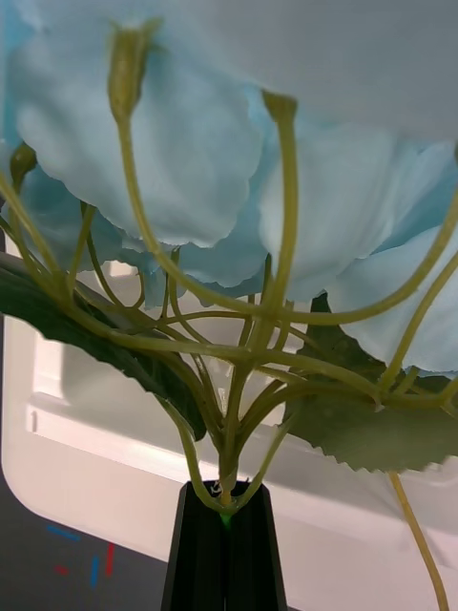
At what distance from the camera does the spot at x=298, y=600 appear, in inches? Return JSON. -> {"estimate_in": 11.7}
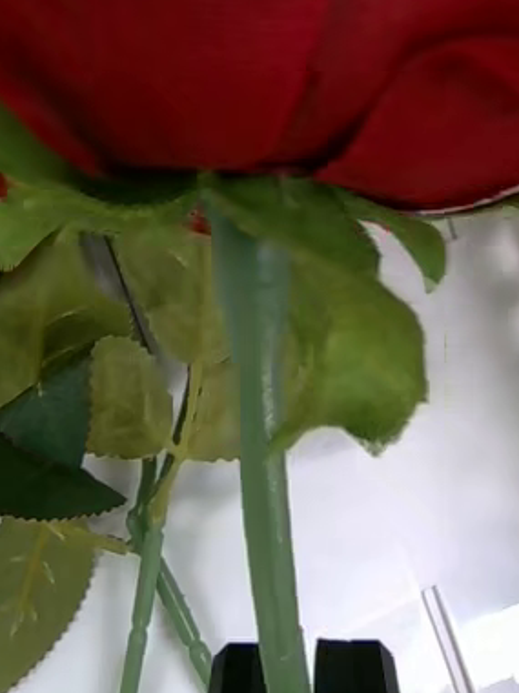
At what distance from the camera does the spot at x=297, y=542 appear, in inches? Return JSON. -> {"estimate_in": 8.9}
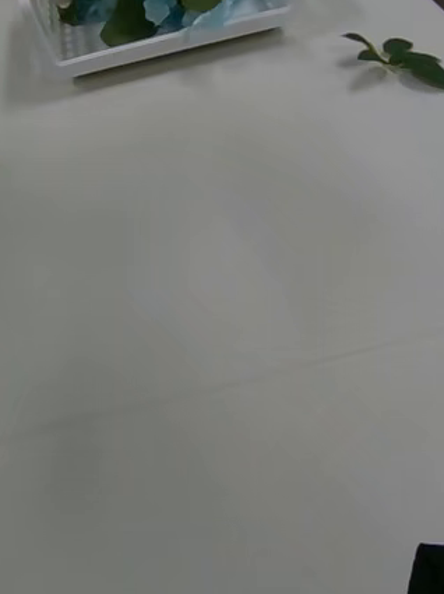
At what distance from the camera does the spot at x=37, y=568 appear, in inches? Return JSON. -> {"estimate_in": 14.6}
